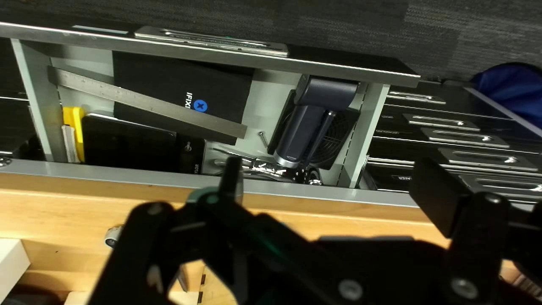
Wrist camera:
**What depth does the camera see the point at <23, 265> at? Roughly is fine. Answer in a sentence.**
From the lens, the point at <23, 265> is about 485 millimeters away.

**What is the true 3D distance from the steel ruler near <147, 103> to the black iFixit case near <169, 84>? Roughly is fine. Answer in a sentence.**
The vector from the steel ruler near <147, 103> to the black iFixit case near <169, 84> has a length of 56 millimeters.

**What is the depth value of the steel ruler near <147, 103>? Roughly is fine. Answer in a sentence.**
The steel ruler near <147, 103> lies at roughly 524 millimeters from the camera.

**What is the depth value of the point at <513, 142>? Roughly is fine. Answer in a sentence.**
The scene depth at the point at <513, 142> is 815 millimeters.

